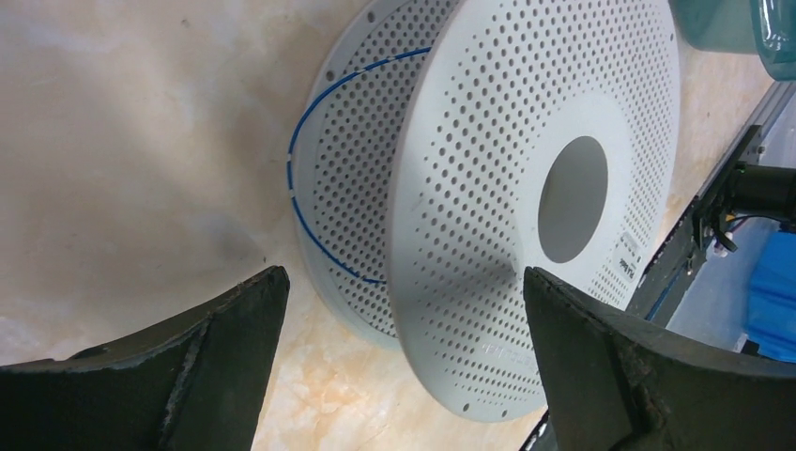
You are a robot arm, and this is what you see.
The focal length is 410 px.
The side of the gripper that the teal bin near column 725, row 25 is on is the right.
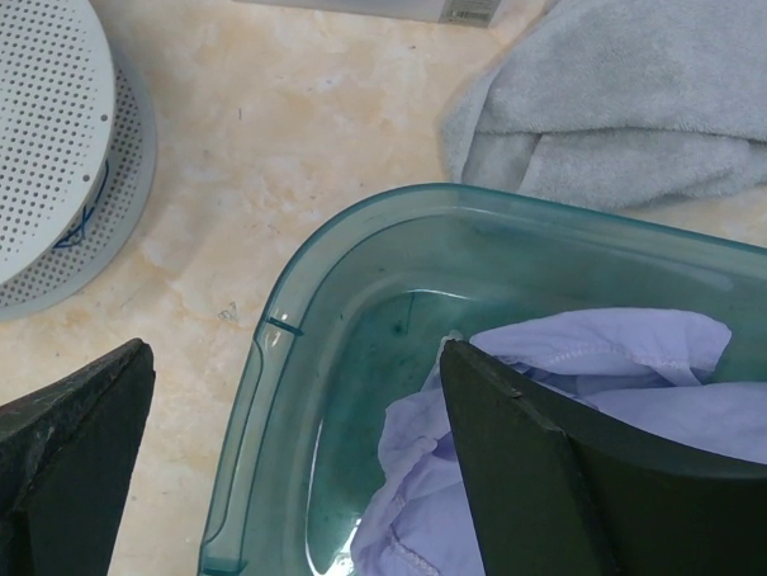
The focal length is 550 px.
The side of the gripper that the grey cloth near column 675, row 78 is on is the right.
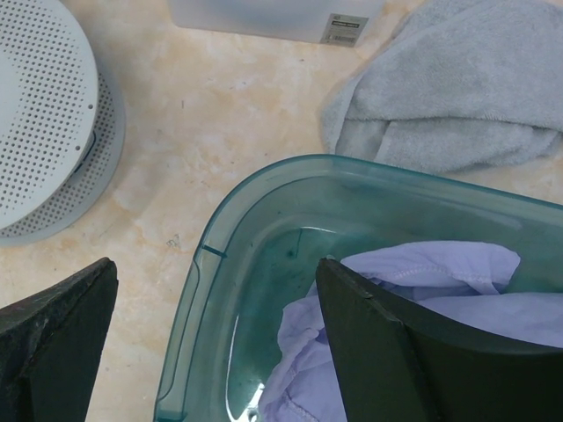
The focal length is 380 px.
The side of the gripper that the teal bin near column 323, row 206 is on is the right.
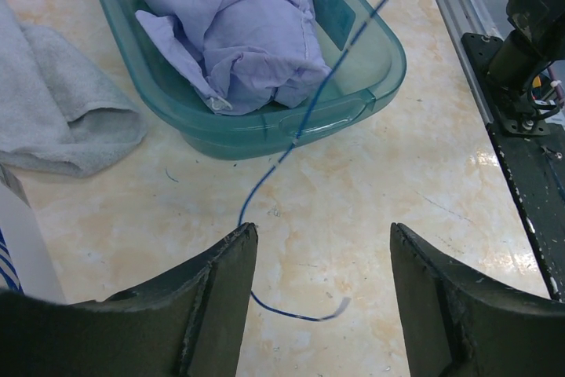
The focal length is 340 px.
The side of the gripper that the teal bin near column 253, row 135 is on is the left.
